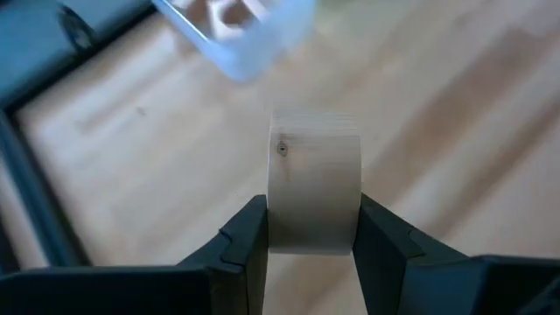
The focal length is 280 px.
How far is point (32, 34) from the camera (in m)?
0.362
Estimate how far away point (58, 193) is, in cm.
27.5
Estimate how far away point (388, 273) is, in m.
0.070
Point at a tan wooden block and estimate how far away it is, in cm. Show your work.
Location: (313, 182)
Endpoints: (268, 181), (361, 183)
Size in the image = sqrt((361 - 268)^2 + (183 - 181)^2) = 93 px
Physical size: about 3.0 cm
Depth = focal length * physical size / size in the image = 280 * 3.0 / 93 = 9.0 cm
